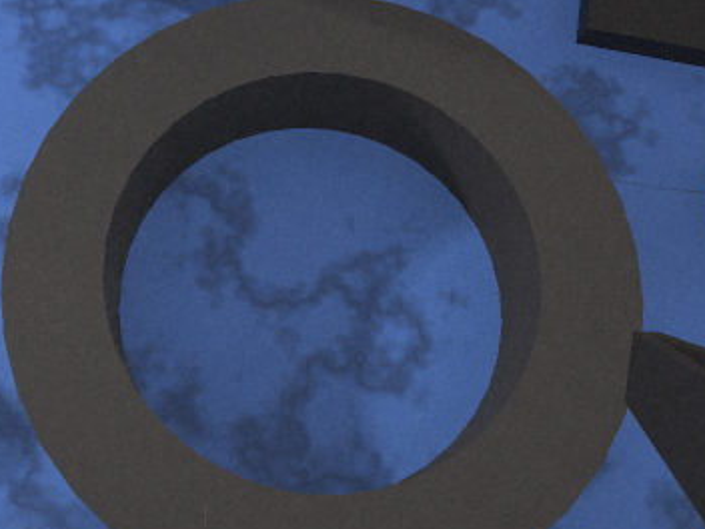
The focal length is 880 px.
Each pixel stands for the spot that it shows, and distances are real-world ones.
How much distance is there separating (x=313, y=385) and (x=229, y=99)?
57 millimetres

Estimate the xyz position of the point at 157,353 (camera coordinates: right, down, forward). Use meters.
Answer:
(-0.038, 0.017, 0.169)

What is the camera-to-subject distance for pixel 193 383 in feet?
0.552

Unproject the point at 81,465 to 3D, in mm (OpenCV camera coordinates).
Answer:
(-43, 32, 138)

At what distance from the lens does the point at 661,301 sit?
0.186 m

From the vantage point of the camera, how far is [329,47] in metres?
0.166

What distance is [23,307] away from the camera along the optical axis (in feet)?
0.473

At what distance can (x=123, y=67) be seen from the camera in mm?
159

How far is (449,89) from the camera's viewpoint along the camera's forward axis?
6.56 inches

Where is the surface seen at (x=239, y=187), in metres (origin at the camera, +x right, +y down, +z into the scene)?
(-0.023, -0.016, 0.181)

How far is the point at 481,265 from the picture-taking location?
0.600ft

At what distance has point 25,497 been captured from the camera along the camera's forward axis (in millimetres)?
158

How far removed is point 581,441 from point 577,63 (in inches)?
3.51

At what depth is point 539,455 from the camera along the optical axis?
0.488ft
